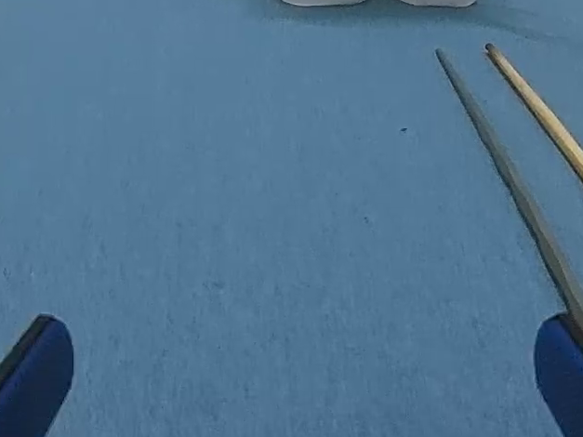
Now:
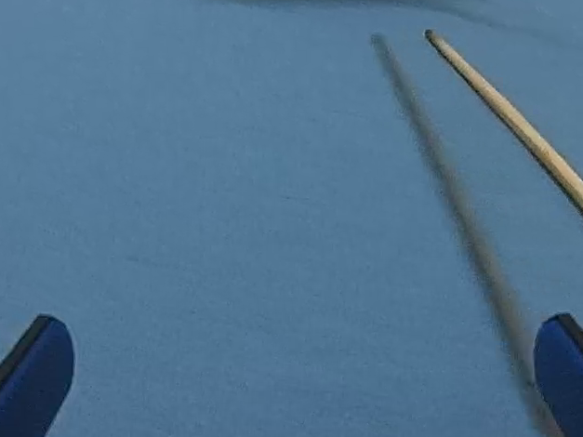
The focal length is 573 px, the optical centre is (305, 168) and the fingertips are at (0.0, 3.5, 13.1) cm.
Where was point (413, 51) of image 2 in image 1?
[473, 66]
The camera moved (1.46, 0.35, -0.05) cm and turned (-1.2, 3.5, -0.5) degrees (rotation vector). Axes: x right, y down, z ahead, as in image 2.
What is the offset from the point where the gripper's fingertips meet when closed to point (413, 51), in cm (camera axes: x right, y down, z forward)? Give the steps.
Same point in image 1: (473, 66)
Lens distortion: too large to triangulate
Depth ≈ 30.5 cm
Right of the camera ≈ 5.9 cm
Down from the camera ≈ -6.4 cm
From the fingertips = (right, down, depth) − fingertips = (5.9, -6.4, 30.5) − (0.0, 3.5, 13.1) = (5.9, -9.9, 17.4) cm
Between the fingers? no
